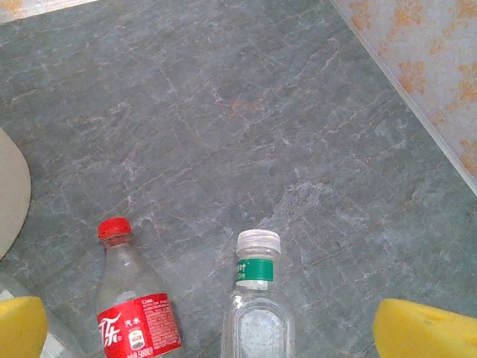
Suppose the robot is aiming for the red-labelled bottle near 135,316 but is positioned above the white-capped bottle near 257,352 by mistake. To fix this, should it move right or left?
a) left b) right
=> a
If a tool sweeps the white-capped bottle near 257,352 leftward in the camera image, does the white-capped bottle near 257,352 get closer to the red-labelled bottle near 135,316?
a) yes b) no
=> a
